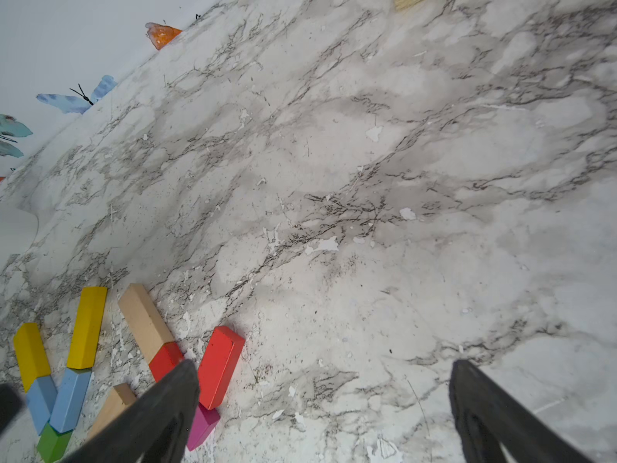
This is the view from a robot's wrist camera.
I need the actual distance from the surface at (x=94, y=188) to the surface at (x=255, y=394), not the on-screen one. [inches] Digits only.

15.4

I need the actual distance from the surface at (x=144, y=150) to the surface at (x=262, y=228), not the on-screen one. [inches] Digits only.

9.7

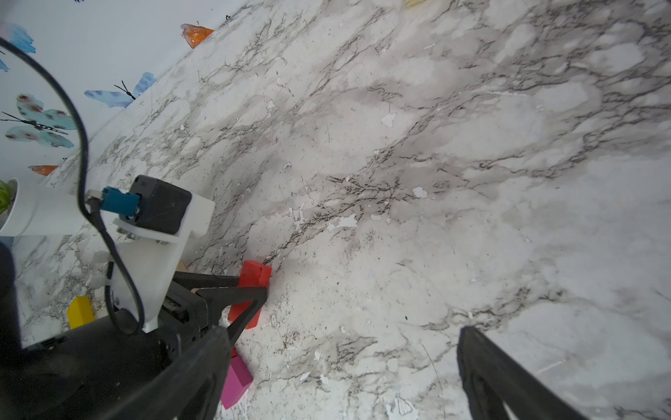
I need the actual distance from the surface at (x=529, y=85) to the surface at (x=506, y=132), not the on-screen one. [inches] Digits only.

1.7

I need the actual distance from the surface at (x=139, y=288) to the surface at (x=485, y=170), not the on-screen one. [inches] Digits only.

10.6

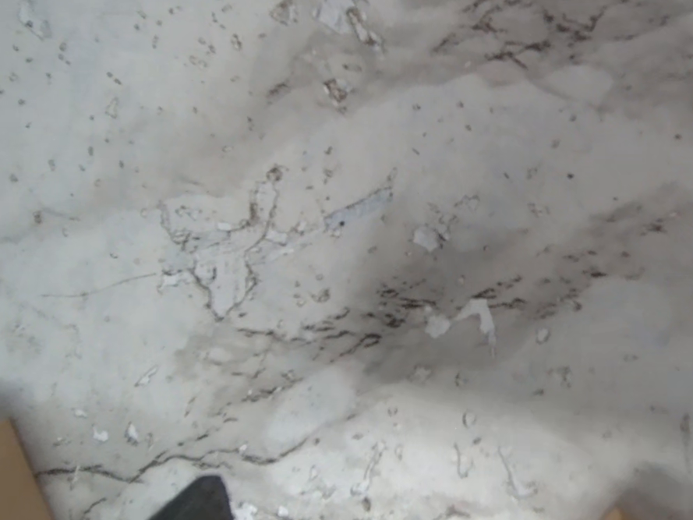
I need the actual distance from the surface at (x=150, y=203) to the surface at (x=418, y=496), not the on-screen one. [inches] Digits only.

3.7

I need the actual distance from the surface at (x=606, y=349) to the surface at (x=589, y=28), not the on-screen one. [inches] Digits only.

2.5

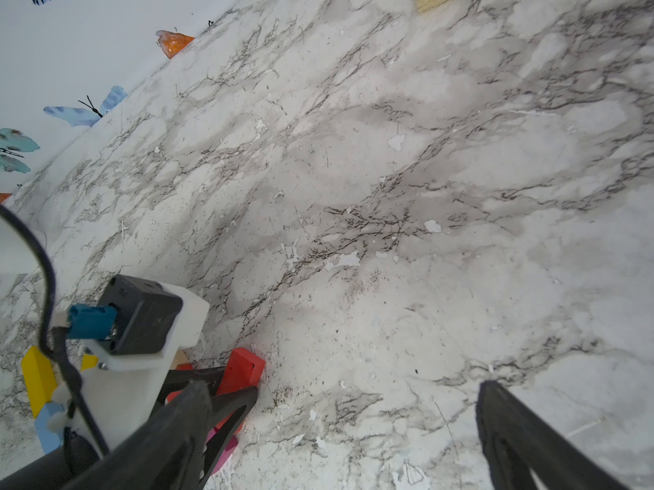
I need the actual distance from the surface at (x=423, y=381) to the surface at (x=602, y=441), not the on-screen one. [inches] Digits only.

3.9

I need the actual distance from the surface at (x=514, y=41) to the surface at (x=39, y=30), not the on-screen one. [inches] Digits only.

23.8

